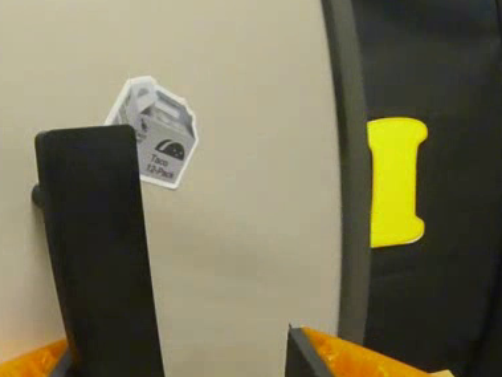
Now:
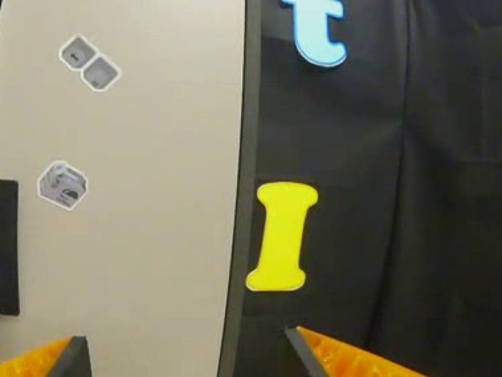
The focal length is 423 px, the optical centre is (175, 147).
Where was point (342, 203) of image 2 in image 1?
[454, 136]
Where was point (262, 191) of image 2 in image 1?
[370, 131]
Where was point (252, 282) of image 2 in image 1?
[373, 237]
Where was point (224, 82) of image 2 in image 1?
out of view
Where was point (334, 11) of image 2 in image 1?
out of view
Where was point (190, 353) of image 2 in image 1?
hidden
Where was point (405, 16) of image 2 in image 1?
out of view
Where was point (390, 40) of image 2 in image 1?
out of view
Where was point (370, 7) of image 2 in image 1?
out of view
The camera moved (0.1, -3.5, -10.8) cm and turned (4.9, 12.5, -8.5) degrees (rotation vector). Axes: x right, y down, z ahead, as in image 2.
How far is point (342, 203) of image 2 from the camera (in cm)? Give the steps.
Same point in image 1: (454, 136)
Lens distortion: too large to triangulate
Estimated depth ≈ 104.7 cm
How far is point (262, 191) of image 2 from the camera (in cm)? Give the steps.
Same point in image 1: (370, 131)
Lens distortion: too large to triangulate
Estimated depth ≈ 101.7 cm
